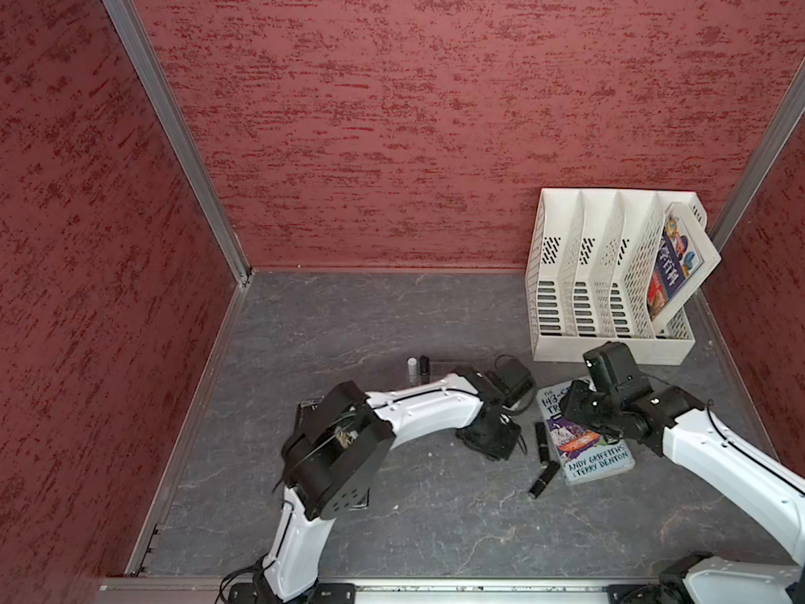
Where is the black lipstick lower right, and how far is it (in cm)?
(536, 489), 87.2 cm
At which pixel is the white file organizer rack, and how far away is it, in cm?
(587, 269), 119.0 cm
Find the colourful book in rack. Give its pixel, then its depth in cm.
(680, 256), 97.0 cm
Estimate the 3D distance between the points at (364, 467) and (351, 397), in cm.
7.8
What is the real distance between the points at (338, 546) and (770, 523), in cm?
64.3
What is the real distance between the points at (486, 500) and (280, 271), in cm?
77.7
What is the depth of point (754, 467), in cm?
49.6
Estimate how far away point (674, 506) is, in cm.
86.9
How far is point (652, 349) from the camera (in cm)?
102.7
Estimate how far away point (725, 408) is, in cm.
100.7
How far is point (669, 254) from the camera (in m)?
1.019
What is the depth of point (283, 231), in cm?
118.3
